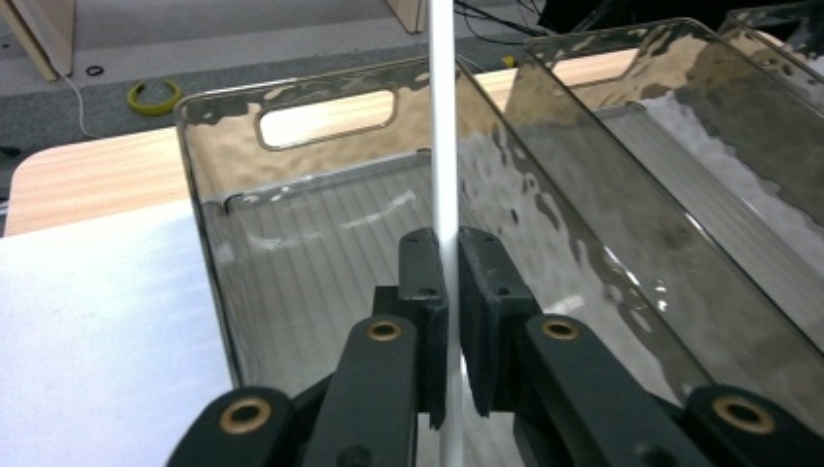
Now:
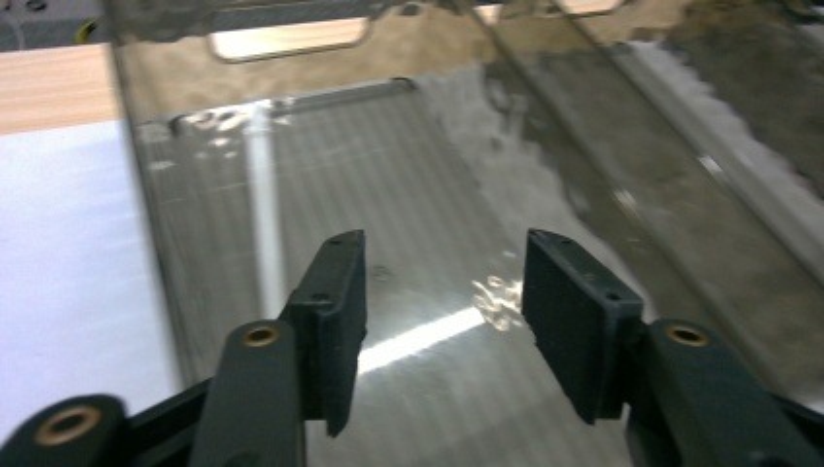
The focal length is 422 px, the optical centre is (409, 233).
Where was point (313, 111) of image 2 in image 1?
[349, 185]
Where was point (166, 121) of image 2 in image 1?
[221, 201]
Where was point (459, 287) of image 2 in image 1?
hidden
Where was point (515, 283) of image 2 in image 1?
hidden
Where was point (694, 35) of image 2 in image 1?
[700, 94]
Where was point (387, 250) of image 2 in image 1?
hidden
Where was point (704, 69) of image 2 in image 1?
[713, 126]
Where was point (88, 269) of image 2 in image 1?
[159, 339]
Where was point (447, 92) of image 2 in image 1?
[468, 165]
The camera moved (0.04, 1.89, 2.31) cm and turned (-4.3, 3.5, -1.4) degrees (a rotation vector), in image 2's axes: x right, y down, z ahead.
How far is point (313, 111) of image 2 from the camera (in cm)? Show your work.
Same point in image 1: (349, 185)
Lens distortion: small
Without the rotation = (349, 185) rotated by (4.3, -3.5, 1.4) degrees = (323, 150)
Shift in y = 150 - 111 = 39 px
Pixels from centre = 150 - 233 = -83 px
Depth = (focal length · move down - pixels from centre · move ahead) / shift = (422 · 1.89 - (-83) · 2.31) / 39 = (797.58 - (-191.73)) / 39 = 989.31 / 39 = 25.4 cm
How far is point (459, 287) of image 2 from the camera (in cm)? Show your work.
Same point in image 1: hidden, so can't triangulate
Depth by eye ≈ 20.7 cm
